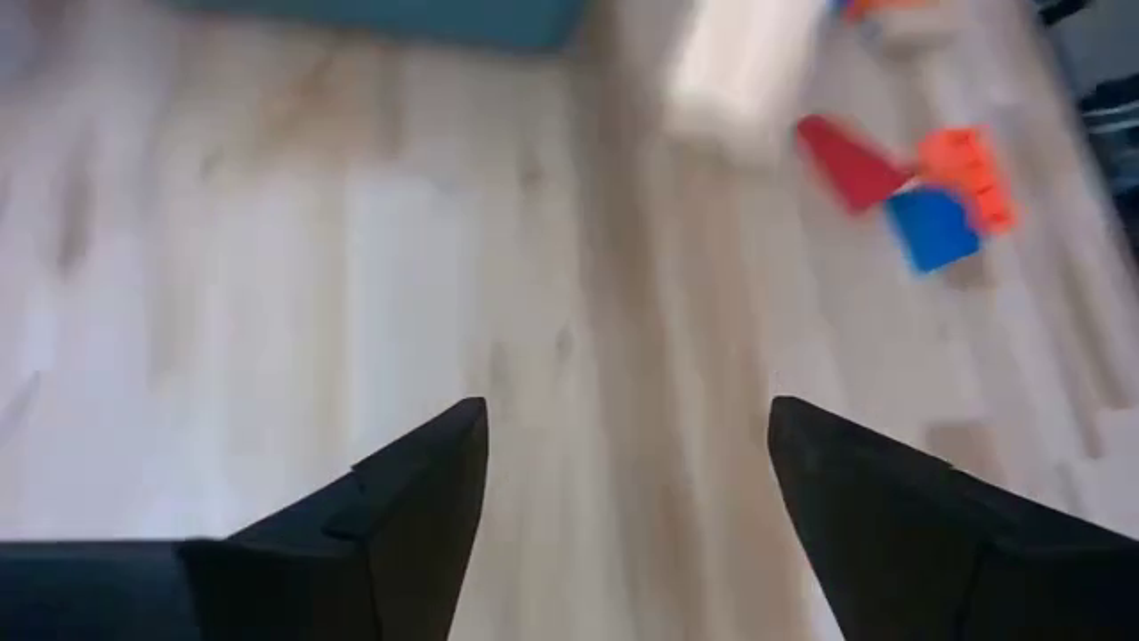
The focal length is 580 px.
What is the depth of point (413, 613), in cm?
7.2
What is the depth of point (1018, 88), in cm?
41.4
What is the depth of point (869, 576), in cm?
7.7
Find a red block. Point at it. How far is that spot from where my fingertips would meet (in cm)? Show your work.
Where the fingertips would meet: pixel (628, 427), depth ≈ 11.0 cm
Red block: pixel (860, 171), depth ≈ 30.2 cm
Forward = object depth − fingertip depth = 30.2 − 11.0 = 19.2 cm
Right of the fingertips ≈ 14.0 cm
Down from the fingertips ≈ -10.0 cm
Total distance = √(forward² + right² + down²) = √(19.2² + 14.0² + (-10.0)²) = 25.8 cm
